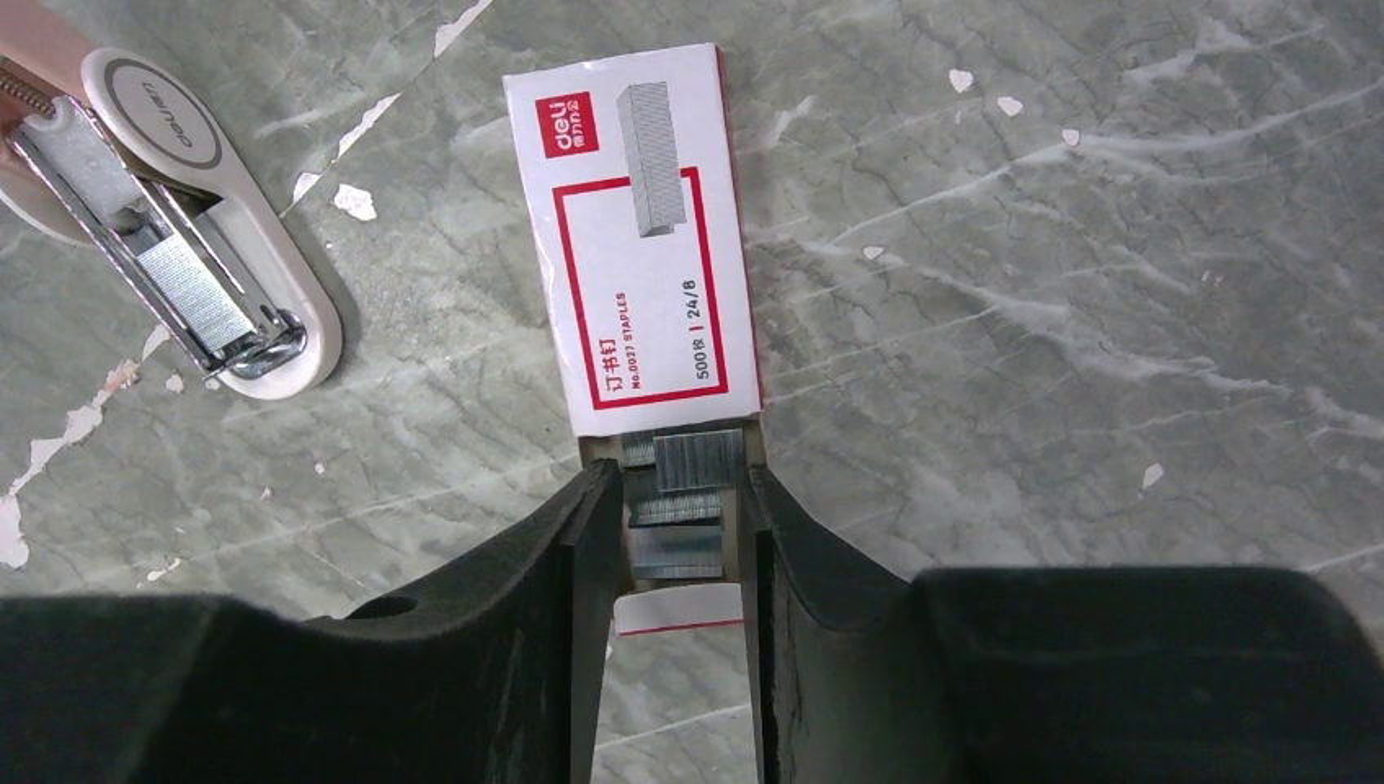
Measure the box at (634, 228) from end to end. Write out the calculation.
Real size ≈ 6.9 cm
Edge pixels: (610, 59), (664, 426)
Size in the image = √((664 - 610)² + (426 - 59)²) = 371 px
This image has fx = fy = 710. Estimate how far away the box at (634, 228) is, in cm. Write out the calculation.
Depth = focal length · real size / size in the image = 710 · 6.9 / 371 = 13.2 cm
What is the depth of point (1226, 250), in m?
0.14
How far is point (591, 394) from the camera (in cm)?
14.5
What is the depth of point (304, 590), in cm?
16.8
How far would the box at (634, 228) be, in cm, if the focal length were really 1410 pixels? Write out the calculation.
Depth = focal length · real size / size in the image = 1410 · 6.9 / 371 = 26.2 cm
